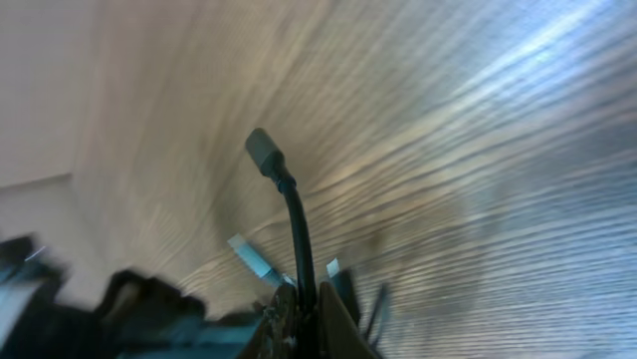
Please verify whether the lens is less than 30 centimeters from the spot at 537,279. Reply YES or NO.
YES

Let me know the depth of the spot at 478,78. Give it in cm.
Looks like 17.5 centimeters.

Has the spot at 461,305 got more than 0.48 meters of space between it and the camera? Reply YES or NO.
NO

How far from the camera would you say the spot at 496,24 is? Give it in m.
Its depth is about 0.163 meters.

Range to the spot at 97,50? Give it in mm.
The spot at 97,50 sits about 488 millimeters away.

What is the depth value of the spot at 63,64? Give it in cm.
I'd estimate 53.3 centimeters.

